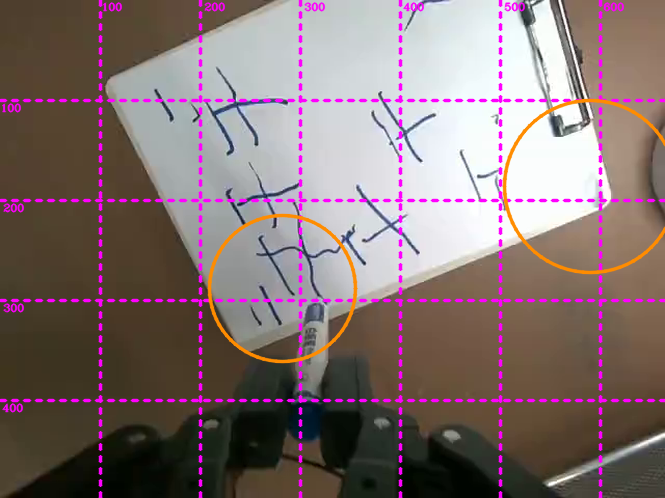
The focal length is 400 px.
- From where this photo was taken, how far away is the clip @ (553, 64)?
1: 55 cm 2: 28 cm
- 2
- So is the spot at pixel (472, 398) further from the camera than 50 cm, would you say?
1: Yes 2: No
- 2
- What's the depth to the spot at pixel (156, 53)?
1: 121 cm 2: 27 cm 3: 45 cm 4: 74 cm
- 2
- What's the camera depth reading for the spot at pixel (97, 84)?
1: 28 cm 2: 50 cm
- 1
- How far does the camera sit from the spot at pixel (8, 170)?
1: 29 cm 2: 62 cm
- 1
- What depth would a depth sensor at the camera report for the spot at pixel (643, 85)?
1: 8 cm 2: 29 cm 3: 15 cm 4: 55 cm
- 2
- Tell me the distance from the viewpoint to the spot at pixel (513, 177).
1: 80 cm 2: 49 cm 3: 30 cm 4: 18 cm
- 3
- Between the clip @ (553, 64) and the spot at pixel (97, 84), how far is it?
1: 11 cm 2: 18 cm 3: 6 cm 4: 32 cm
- 4
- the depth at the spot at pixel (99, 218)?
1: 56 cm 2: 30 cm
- 2
